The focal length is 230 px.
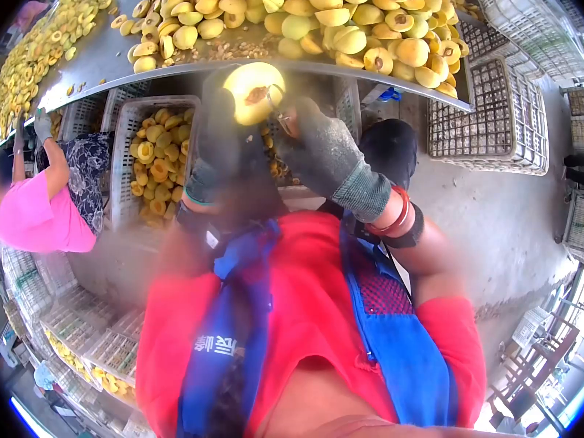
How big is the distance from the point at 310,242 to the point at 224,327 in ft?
0.70

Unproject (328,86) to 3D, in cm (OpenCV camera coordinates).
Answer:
(15.0, -54.7, 80.8)

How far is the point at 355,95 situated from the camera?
577 millimetres

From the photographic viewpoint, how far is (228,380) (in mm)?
146

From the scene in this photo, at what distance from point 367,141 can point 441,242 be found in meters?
0.79

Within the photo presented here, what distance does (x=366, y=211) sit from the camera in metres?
0.23

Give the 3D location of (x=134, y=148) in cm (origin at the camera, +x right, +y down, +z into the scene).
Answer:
(-60.4, -26.2, 67.1)

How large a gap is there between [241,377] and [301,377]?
0.05 m

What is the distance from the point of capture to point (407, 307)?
0.769ft

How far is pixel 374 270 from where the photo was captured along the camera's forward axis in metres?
0.30

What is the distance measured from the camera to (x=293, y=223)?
44.6cm

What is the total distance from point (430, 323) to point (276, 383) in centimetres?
19.4

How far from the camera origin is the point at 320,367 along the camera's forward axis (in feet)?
0.52

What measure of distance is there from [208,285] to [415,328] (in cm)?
25.5

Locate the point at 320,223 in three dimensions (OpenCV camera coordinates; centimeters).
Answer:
(5.7, 0.8, 44.8)

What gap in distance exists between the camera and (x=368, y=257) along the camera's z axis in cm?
34.2

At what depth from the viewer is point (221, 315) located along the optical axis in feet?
0.71
